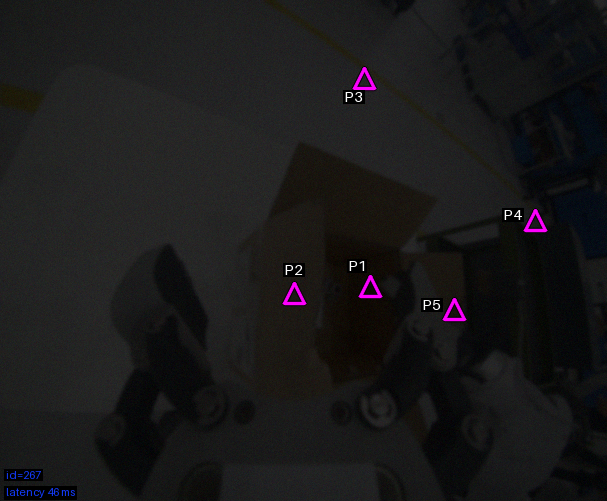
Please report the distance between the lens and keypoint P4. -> 140.8 in
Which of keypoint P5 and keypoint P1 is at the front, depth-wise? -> keypoint P5
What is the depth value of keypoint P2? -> 9.8 in
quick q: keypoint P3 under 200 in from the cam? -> yep
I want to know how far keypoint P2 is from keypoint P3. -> 93.2 in
